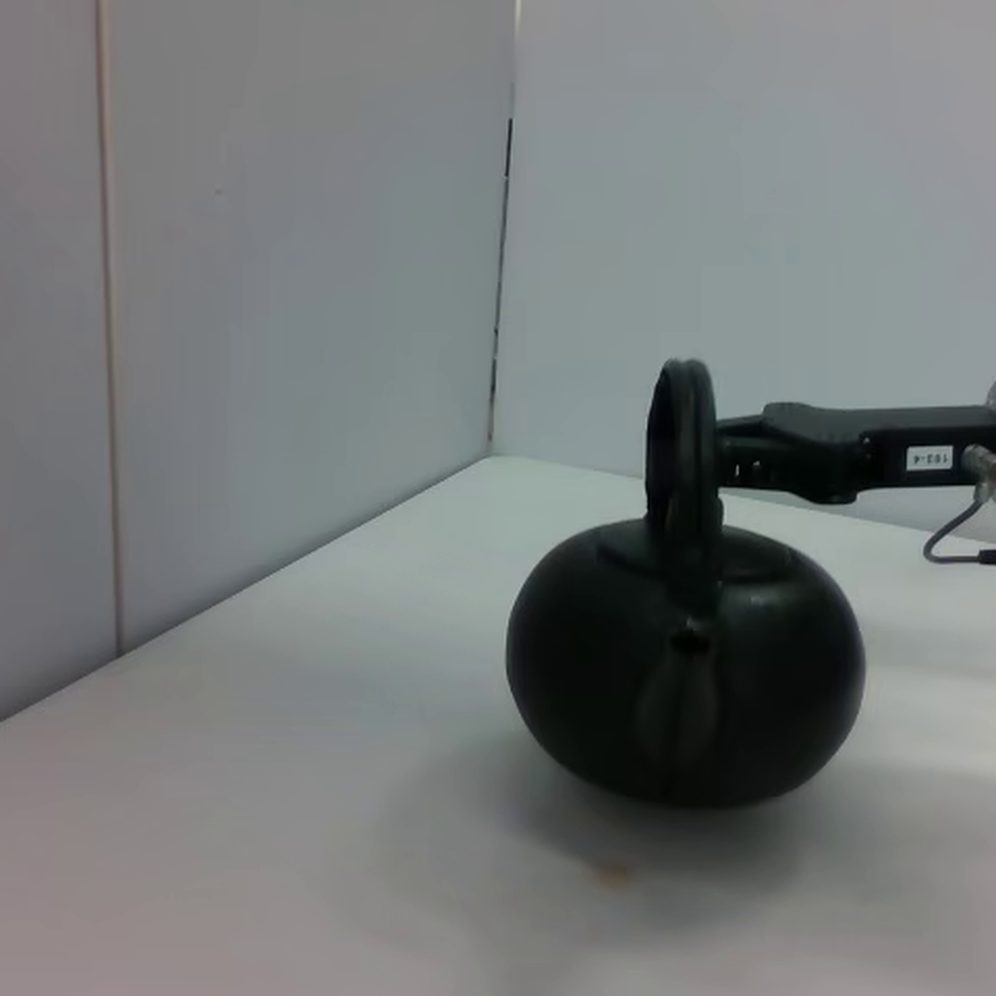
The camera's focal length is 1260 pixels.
Estimate the distance from the camera to the arched handle at (685, 513). Answer: 44.6 cm
How long is the arched handle at (685, 513) from one end to the other? Answer: 9.2 cm
